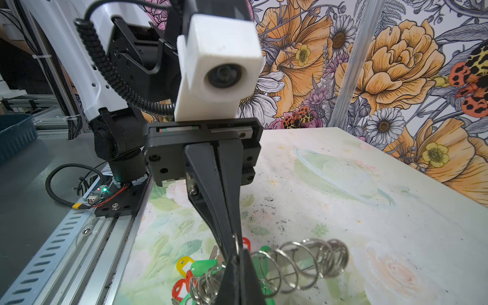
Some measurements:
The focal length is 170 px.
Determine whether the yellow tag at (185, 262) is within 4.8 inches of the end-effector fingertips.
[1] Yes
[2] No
2
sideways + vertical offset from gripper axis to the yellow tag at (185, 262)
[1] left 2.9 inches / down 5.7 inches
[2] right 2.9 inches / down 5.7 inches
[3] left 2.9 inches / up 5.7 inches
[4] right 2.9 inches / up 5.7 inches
1
